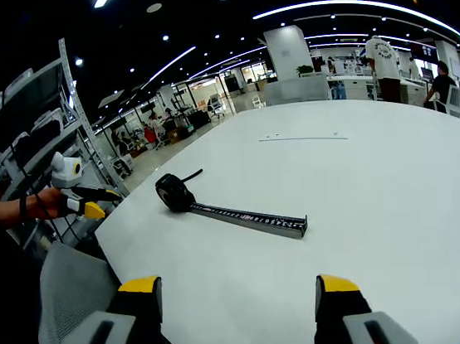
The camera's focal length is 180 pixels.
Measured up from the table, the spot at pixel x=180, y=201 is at three centimetres.
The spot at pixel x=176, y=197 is four centimetres above the table.
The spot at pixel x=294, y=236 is zero centimetres above the table.
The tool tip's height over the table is nine centimetres.
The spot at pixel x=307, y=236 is zero centimetres above the table.
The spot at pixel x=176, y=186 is six centimetres above the table.
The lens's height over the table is twenty-one centimetres.
